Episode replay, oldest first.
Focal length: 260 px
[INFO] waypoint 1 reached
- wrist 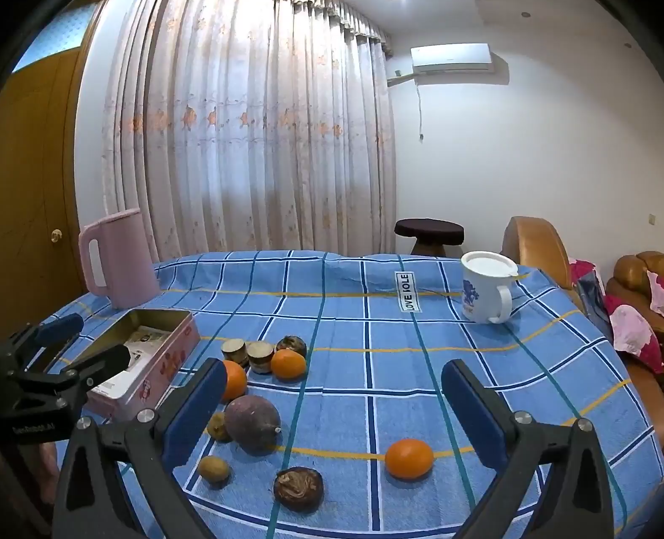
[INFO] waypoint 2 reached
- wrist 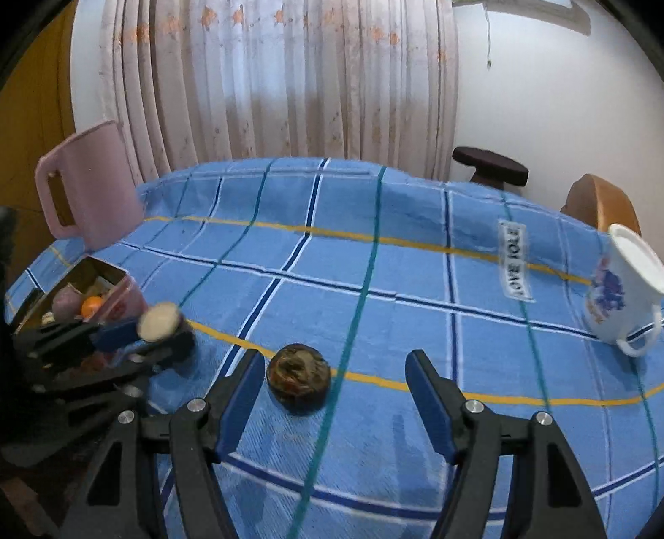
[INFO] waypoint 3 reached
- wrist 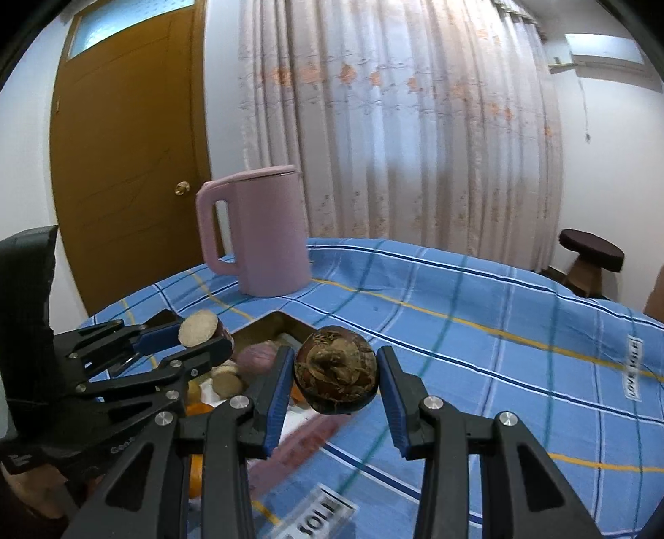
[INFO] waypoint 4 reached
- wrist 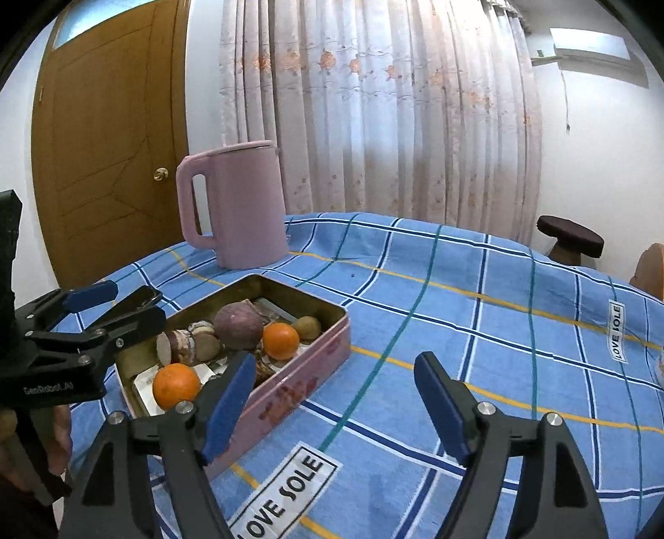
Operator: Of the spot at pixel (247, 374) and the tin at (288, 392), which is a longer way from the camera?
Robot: The tin at (288, 392)
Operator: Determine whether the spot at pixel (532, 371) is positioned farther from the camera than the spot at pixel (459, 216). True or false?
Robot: False
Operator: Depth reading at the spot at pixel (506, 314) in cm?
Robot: 26.8 centimetres
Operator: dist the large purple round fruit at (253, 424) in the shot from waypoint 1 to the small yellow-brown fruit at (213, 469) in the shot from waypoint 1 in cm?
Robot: 5.6 centimetres
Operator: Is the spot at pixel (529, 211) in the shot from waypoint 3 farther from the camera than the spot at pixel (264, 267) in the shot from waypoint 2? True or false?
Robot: True
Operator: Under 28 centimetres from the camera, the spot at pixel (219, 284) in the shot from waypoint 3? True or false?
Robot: False
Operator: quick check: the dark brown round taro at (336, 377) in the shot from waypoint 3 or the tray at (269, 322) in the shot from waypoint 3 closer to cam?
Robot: The dark brown round taro
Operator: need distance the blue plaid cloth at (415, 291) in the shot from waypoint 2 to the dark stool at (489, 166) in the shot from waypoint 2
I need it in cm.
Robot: 177.3 centimetres
